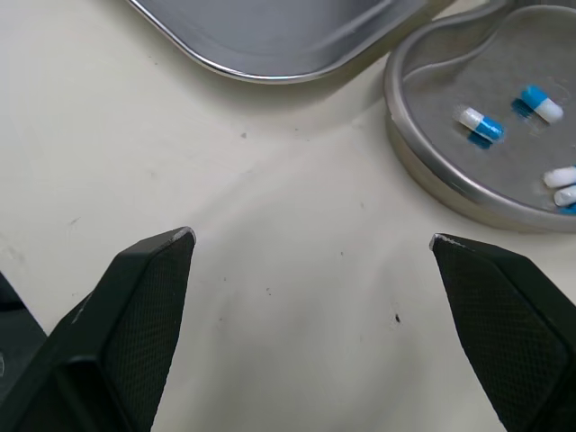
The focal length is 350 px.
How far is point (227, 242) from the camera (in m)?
0.137
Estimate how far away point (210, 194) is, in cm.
14.4
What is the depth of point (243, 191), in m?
0.146
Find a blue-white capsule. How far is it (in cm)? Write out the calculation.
Pixel: (535, 98)
Edges: (525, 89), (559, 119)
Size in pixels = sqrt((559 - 525)**2 + (119 - 89)**2) = 45 px
Physical size ~ 2.1 cm
Depth = focal length * physical size / size in pixels = 350 * 2.1 / 45 = 16.3 cm
